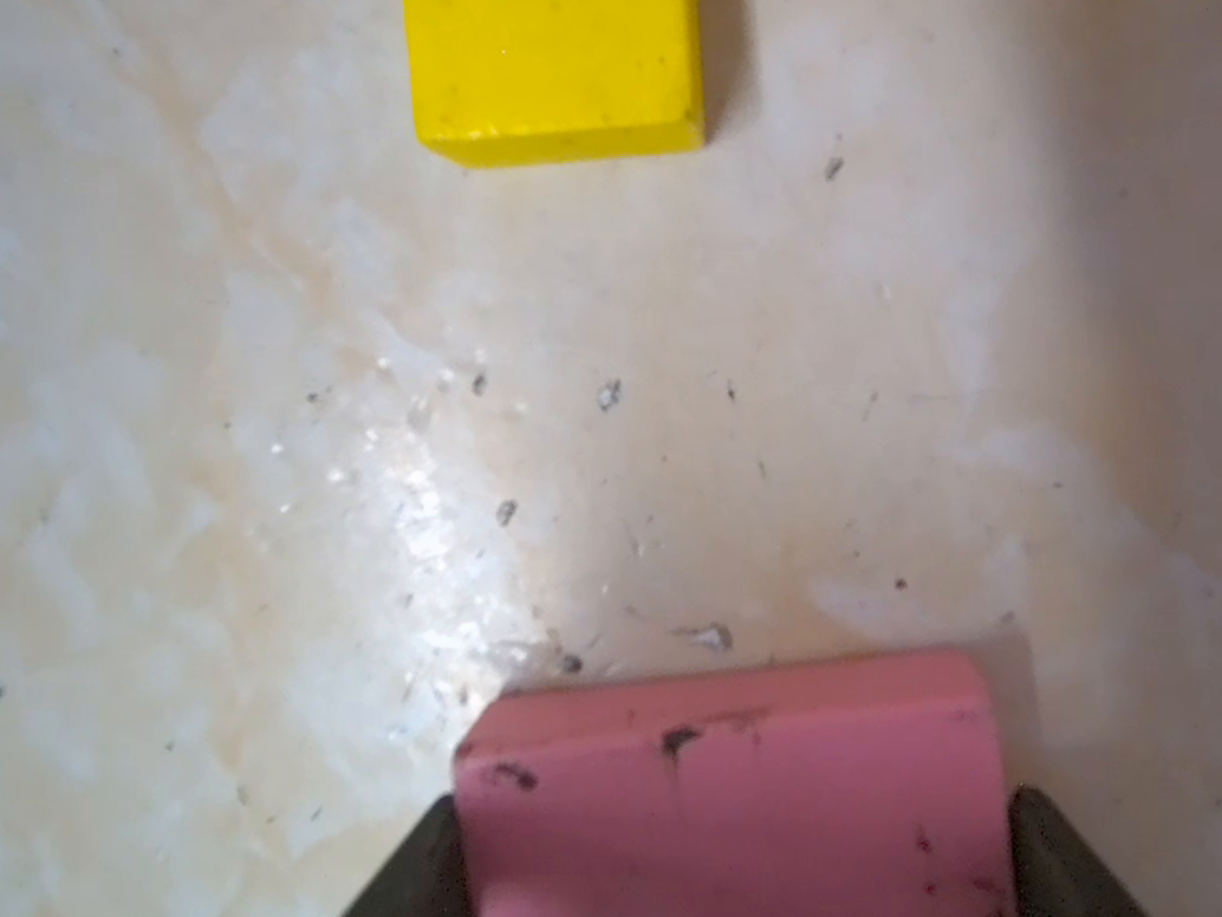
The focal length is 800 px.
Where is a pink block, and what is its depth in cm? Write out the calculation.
Pixel: (723, 832)
Edge pixels: (465, 857), (1005, 805)
Size in the image = sqrt((1005 - 465)^2 + (857 - 805)^2) = 542 px
Actual size: about 5.9 cm
Depth = focal length * actual size / size in the image = 800 * 5.9 / 542 = 8.7 cm
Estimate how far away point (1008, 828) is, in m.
0.09
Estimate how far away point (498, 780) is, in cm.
8.8
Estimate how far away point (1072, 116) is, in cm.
9.5
